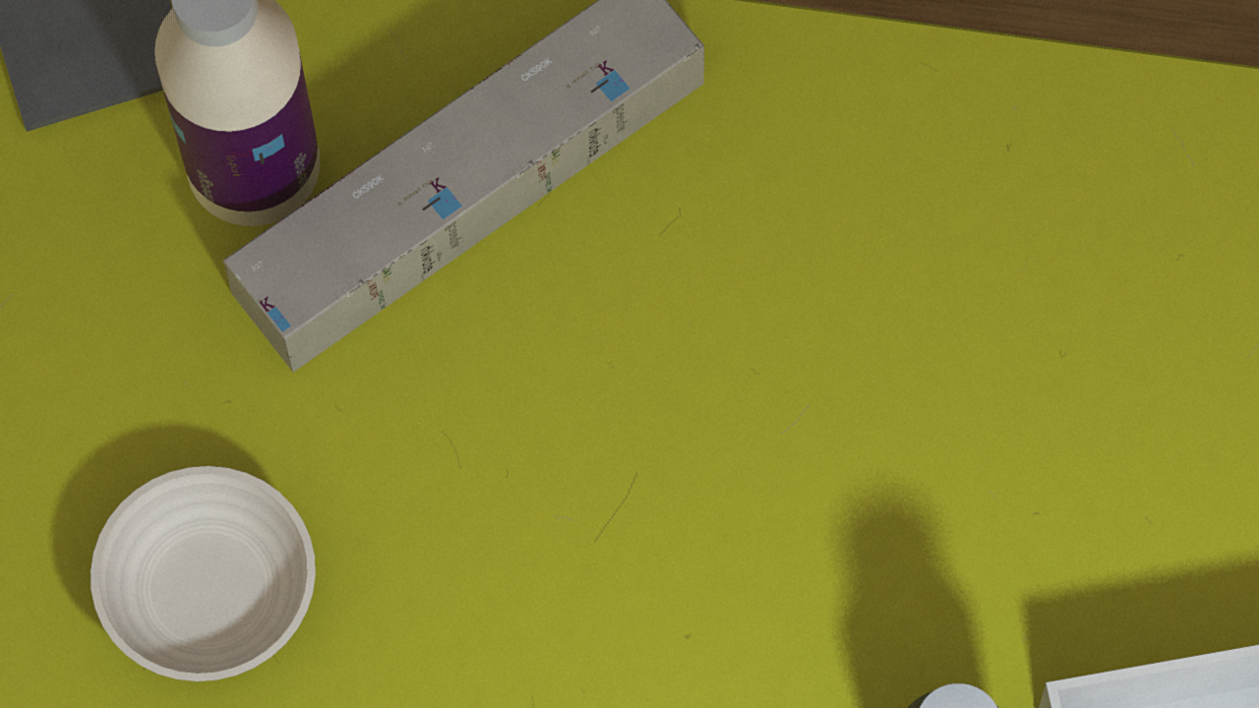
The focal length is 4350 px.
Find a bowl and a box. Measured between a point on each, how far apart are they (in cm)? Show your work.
Bowl: at (203, 573), depth ≈ 164.4 cm
Box: at (463, 173), depth ≈ 166.3 cm
Difference across the image ≈ 18.1 cm
Depth difference = 166.3 - 164.4 = 1.9 cm
Straight-line distance = sqrt(difference across the image^2 + depth difference^2) = sqrt(18.1^2 + 1.9^2) = 18.2 cm
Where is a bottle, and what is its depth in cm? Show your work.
Location: (239, 107)
Edges: (172, 121), (307, 94)
Span in the image = sqrt((307 - 172)^2 + (121 - 94)^2) = 138 px
Real span ≈ 5.1 cm
Distance from the camera = focal length * real span / span in the image = 4350 * 5.1 / 138 = 160.8 cm
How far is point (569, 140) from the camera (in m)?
1.668
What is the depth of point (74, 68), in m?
1.716
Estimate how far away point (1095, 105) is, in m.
1.711
